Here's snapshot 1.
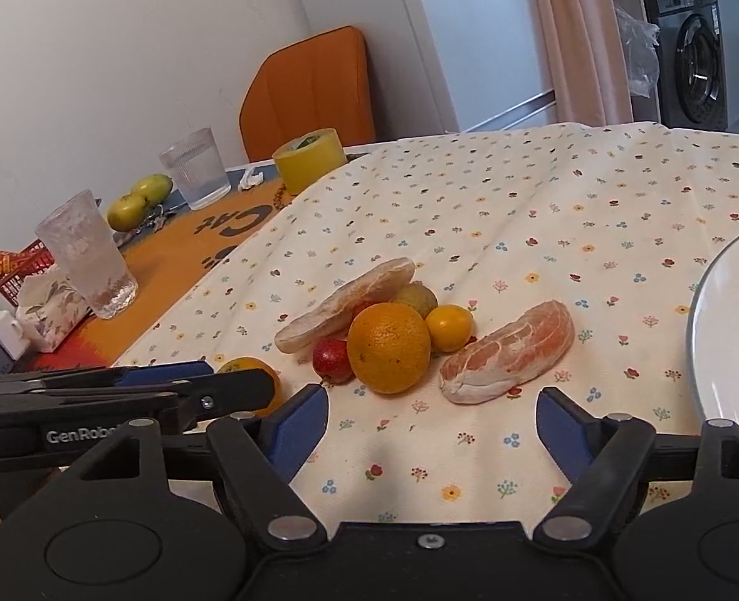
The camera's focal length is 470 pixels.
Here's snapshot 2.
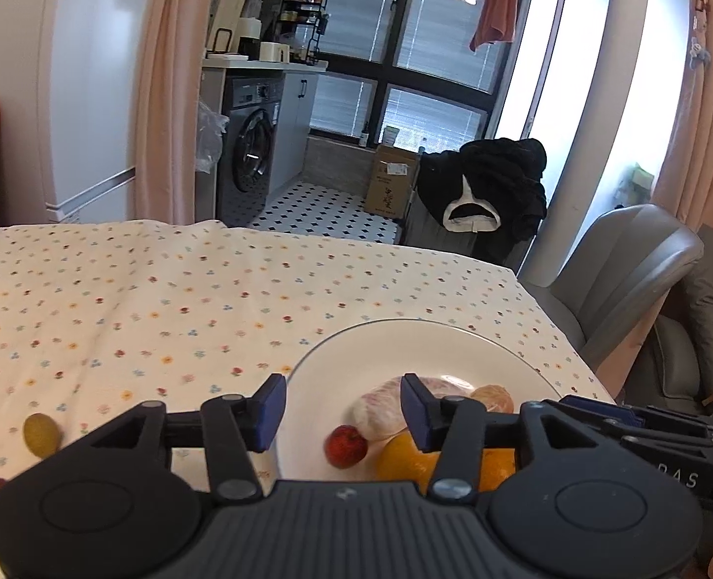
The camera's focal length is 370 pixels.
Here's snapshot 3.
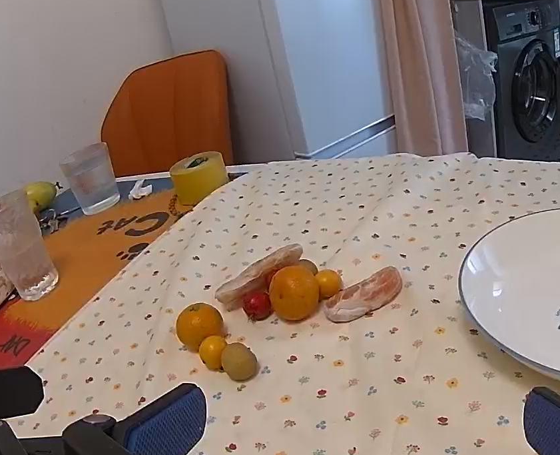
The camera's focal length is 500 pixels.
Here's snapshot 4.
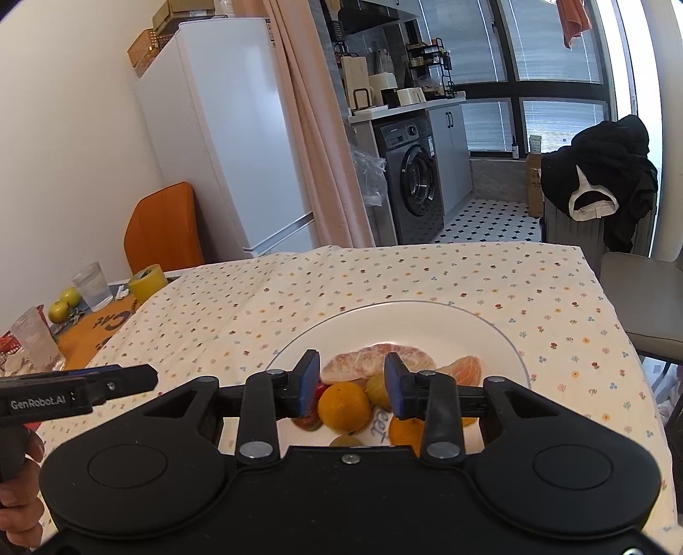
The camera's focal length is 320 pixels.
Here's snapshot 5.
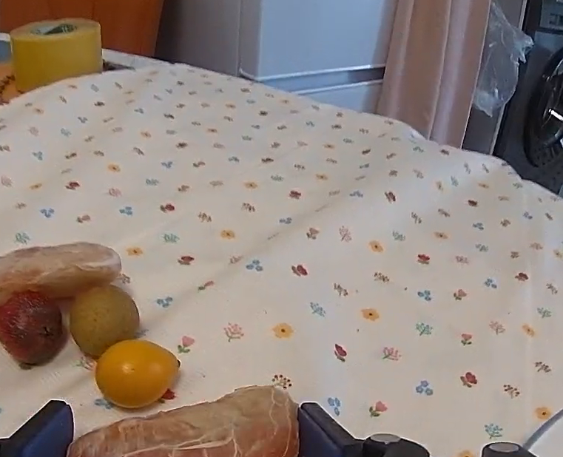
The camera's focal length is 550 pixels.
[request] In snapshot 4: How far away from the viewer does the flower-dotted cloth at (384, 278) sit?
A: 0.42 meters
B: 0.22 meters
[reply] A: 0.42 meters
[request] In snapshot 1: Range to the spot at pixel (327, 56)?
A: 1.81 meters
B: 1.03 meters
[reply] B: 1.03 meters
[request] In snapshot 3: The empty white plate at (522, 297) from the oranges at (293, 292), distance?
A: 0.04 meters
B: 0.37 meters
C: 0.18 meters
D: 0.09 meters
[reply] C: 0.18 meters
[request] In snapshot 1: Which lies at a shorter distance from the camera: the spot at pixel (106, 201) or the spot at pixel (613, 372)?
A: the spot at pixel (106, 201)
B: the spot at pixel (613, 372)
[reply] B: the spot at pixel (613, 372)
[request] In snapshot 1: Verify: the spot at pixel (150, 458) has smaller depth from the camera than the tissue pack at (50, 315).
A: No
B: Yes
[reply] B: Yes
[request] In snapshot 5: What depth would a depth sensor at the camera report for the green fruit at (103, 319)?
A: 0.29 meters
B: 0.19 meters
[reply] B: 0.19 meters
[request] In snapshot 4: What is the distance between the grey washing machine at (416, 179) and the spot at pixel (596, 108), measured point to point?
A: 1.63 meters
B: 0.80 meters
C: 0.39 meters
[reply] A: 1.63 meters
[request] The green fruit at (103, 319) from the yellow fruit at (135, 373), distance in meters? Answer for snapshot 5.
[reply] 0.03 meters
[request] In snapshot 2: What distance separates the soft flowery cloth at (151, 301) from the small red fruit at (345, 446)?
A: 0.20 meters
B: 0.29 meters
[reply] A: 0.20 meters
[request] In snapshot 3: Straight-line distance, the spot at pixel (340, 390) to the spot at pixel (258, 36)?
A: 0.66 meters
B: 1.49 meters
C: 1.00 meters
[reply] C: 1.00 meters
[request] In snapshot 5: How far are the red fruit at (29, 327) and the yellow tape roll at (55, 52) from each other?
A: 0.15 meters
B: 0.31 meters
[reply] B: 0.31 meters
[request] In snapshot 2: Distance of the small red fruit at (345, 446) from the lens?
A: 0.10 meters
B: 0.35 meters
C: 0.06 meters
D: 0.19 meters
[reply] D: 0.19 meters
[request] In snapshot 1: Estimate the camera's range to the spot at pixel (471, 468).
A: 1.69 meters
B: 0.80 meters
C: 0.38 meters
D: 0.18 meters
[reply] D: 0.18 meters
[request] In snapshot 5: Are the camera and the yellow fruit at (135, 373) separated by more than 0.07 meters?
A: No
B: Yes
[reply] B: Yes
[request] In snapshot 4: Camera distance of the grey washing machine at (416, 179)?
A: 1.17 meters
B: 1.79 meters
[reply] B: 1.79 meters
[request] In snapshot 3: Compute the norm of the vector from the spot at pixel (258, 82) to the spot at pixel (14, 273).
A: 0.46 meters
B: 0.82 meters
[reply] B: 0.82 meters
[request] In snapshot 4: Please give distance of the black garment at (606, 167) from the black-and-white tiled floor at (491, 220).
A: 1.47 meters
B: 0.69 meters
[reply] A: 1.47 meters
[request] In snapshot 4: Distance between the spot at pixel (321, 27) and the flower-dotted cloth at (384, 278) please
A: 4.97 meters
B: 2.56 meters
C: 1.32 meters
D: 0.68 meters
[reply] C: 1.32 meters
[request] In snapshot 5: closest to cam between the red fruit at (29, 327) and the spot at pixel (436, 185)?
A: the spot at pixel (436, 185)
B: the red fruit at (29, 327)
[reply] B: the red fruit at (29, 327)
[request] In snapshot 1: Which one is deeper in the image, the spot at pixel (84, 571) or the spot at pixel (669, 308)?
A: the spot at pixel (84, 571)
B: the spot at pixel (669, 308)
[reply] B: the spot at pixel (669, 308)
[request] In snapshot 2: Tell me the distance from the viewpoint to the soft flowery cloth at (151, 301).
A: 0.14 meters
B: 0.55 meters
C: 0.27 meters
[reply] C: 0.27 meters
